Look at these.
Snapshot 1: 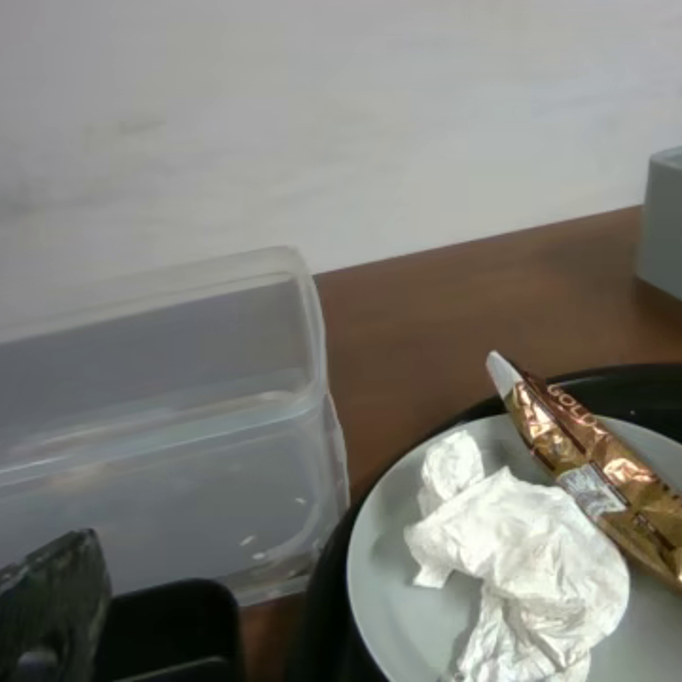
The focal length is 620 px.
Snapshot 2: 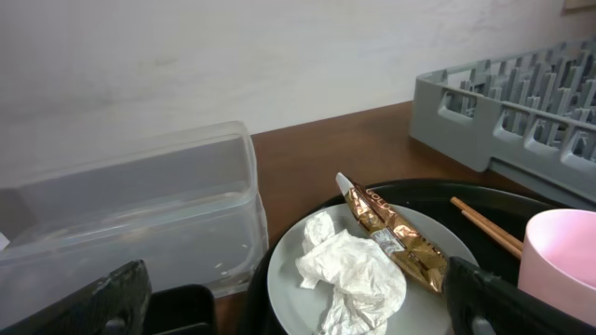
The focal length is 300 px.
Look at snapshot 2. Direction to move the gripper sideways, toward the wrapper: right.
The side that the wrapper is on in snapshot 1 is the right.
